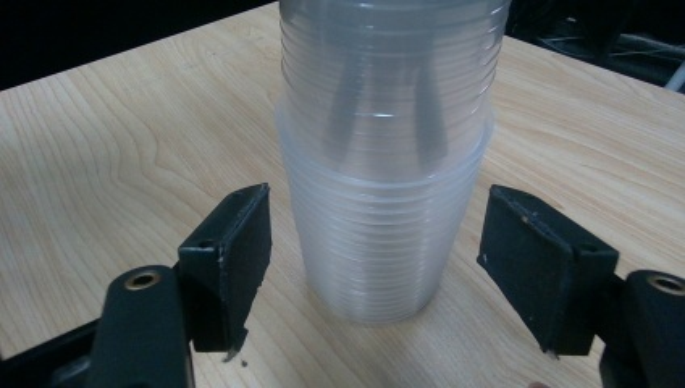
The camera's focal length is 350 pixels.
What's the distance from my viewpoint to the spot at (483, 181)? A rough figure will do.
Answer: approximately 0.23 metres
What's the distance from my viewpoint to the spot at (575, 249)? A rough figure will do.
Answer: approximately 0.07 metres
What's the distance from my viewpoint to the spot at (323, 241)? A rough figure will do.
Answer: approximately 0.12 metres
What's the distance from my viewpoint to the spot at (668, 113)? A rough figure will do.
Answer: approximately 0.27 metres
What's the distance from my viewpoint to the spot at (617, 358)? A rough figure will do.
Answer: approximately 0.06 metres
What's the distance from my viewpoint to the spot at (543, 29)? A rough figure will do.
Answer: approximately 1.56 metres
